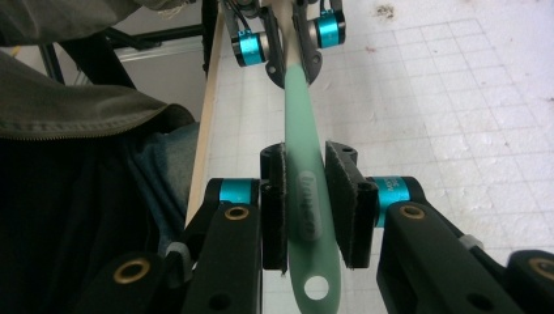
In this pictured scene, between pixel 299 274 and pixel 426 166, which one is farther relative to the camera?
pixel 426 166

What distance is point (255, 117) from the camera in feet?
0.797

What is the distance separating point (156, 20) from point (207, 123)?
157.3 centimetres

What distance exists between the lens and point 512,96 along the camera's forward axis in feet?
0.681

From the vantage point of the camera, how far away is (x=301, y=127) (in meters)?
0.100

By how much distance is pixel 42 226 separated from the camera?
233 mm

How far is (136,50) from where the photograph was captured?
4.756ft

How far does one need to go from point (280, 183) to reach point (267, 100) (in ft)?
0.594

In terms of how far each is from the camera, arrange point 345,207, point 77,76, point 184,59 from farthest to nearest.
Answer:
point 77,76 > point 184,59 > point 345,207

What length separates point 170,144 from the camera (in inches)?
13.84

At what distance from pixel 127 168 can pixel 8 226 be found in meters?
0.121

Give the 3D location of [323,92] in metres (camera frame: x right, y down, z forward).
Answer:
(0.039, -0.054, 0.243)

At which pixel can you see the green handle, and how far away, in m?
[307, 190], 0.091 m

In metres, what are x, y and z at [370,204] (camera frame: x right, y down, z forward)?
(0.024, 0.012, 0.072)

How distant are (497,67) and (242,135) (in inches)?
8.26

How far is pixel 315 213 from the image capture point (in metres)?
0.087

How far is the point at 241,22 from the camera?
0.154 meters

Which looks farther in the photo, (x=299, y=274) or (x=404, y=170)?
(x=404, y=170)
